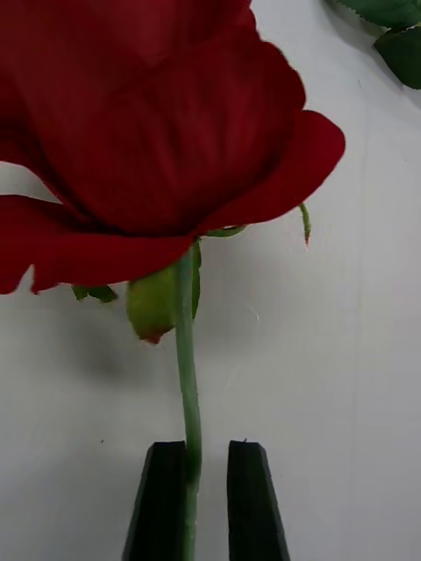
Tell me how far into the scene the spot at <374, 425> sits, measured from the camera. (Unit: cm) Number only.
16.2

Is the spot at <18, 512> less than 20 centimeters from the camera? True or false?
True.

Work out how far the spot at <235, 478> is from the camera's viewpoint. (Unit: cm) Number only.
8.7

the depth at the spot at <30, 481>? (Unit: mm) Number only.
105

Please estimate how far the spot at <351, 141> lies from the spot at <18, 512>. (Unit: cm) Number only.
21.4

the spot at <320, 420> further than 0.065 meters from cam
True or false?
True.

